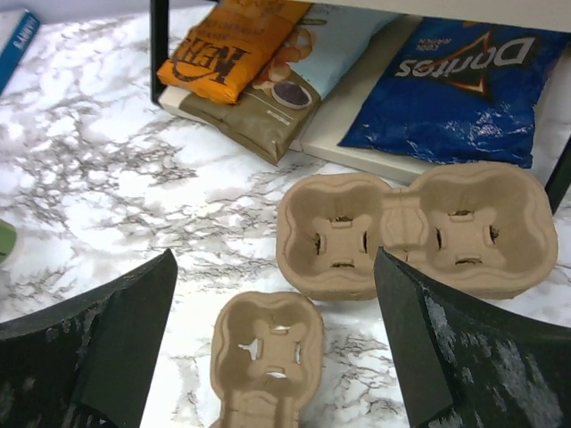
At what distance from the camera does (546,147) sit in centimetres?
35.8

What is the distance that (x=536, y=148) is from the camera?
1.178 feet

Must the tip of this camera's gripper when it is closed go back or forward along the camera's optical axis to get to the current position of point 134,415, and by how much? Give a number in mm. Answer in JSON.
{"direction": "back", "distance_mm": 40}

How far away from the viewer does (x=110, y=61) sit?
0.612 meters

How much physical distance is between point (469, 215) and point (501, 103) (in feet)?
0.317

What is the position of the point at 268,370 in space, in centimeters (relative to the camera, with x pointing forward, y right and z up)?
(34.6, -2.0, -15.4)

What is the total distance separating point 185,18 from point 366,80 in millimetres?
378

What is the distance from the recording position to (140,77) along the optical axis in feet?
1.880

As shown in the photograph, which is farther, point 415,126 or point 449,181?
point 415,126

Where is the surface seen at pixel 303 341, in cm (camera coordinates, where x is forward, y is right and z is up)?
(34.2, 1.6, -12.3)

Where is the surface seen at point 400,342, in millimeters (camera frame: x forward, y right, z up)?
(118, 38, -43)

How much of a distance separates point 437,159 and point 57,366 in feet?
1.073

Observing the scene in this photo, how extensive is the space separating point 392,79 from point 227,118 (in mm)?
193

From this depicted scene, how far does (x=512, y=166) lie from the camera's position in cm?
28.2

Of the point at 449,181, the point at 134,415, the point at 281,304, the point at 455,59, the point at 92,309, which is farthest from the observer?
the point at 455,59

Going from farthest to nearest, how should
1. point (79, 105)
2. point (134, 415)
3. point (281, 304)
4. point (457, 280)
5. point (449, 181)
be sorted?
point (79, 105) → point (281, 304) → point (449, 181) → point (457, 280) → point (134, 415)

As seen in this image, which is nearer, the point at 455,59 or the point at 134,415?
the point at 134,415

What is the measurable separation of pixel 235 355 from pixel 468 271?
221mm

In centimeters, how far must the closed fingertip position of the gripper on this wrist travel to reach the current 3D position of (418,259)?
17.1

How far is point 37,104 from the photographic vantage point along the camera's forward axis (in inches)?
24.27

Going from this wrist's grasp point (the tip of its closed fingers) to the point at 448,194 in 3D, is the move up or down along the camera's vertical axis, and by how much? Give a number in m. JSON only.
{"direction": "up", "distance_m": 0.038}

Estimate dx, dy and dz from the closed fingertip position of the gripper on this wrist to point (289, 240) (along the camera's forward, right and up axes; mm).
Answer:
(155, 7, -2)

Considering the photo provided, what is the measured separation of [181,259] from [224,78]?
0.220 meters

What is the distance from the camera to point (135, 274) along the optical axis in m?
0.120

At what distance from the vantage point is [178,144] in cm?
49.5

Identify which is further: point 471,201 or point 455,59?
point 455,59

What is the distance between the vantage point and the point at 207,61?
42.9 cm
